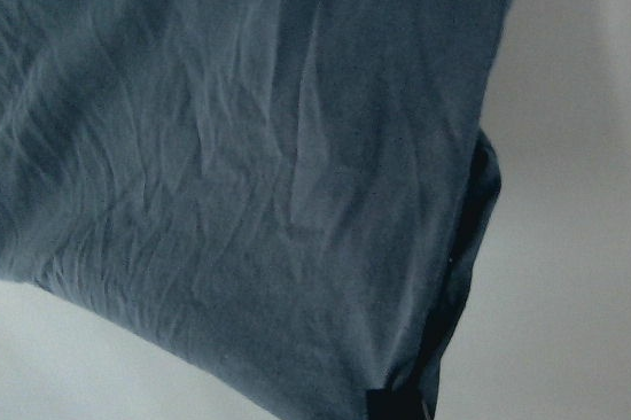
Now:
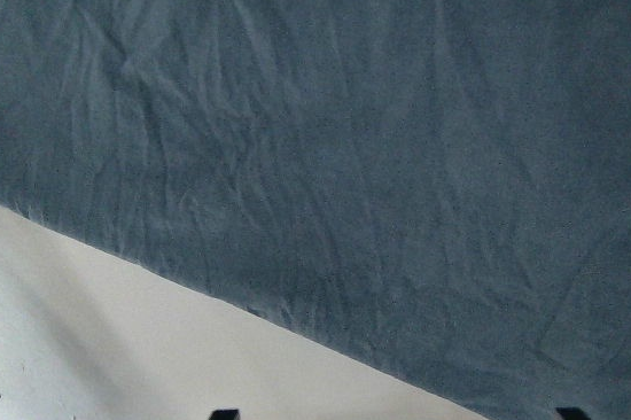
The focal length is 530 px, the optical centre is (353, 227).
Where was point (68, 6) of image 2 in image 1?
out of view
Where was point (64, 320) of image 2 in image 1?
out of view
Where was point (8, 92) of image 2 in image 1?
out of view
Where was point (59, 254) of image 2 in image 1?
out of view
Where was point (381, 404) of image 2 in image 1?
out of view
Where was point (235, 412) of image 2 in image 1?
on the gripper
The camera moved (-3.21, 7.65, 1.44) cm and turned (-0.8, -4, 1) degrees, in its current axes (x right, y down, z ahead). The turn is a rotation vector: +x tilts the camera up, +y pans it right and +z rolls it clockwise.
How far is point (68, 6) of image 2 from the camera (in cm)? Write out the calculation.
Match in image 1: out of view, so can't triangulate
Estimated depth ~ 30.7 cm
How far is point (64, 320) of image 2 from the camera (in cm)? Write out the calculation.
Match in image 1: out of view, so can't triangulate
Estimated depth ~ 41.5 cm
